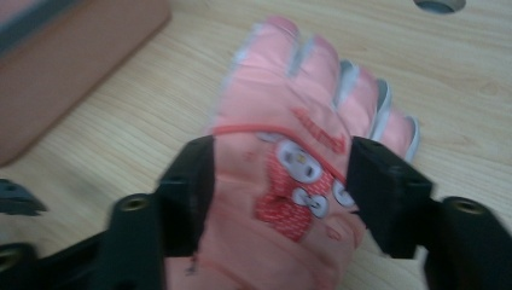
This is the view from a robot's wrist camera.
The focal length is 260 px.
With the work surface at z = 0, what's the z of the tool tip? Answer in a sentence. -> To bring its tips level with the work surface, the hand must descend 8.4 centimetres.
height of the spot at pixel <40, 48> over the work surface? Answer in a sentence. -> Measured up from the work surface, the spot at pixel <40, 48> is at 6.2 centimetres.
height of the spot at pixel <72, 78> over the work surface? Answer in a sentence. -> The spot at pixel <72, 78> is 2.5 centimetres above the work surface.
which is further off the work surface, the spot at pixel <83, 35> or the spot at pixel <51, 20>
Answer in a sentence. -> The one that's higher is the spot at pixel <51, 20>.
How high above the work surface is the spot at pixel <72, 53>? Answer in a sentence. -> Measured up from the work surface, the spot at pixel <72, 53> is at 4.4 centimetres.
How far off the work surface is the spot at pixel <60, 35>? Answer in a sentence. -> Relative to the work surface, the height of the spot at pixel <60, 35> is 6.2 centimetres.
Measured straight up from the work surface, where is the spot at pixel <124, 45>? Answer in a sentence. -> Relative to the work surface, the height of the spot at pixel <124, 45> is 1.6 centimetres.
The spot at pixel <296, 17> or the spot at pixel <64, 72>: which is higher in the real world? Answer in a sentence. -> The one that's higher is the spot at pixel <64, 72>.
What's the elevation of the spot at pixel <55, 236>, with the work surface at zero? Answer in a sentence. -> Measured up from the work surface, the spot at pixel <55, 236> is at 0.0 centimetres.
